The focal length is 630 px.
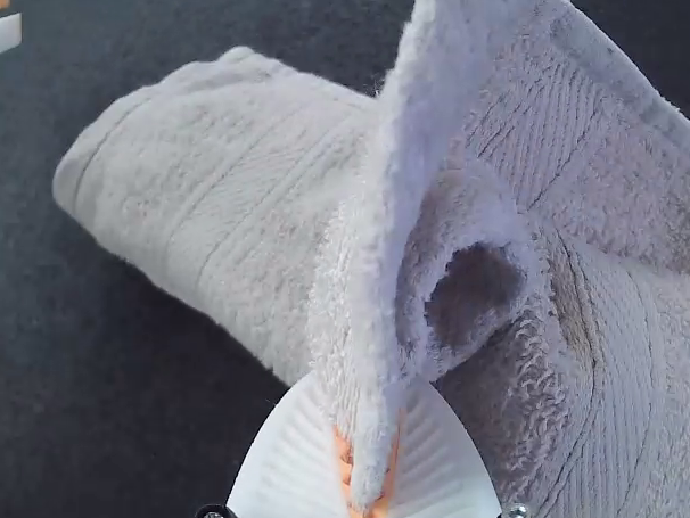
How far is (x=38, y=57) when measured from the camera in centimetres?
35.7

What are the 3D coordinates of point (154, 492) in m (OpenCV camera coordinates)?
(-0.079, 0.095, 0.230)

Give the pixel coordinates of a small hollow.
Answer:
(476, 294)

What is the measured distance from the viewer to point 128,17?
33.1 centimetres

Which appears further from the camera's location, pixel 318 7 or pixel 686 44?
pixel 318 7

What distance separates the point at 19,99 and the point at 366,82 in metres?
0.247

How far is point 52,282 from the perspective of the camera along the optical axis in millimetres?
284

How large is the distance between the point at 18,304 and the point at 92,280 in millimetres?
59

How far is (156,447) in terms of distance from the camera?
236mm

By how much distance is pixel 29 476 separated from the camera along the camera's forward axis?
0.257 meters

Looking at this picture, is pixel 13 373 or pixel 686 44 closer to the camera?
pixel 686 44

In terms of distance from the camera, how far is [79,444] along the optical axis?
0.251m

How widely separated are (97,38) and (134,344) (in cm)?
20.3

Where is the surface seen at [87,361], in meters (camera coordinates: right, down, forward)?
(-0.119, 0.046, 0.262)

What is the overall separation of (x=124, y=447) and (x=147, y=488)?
2.1cm

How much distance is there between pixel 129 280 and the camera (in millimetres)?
266

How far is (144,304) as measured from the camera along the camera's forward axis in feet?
0.849
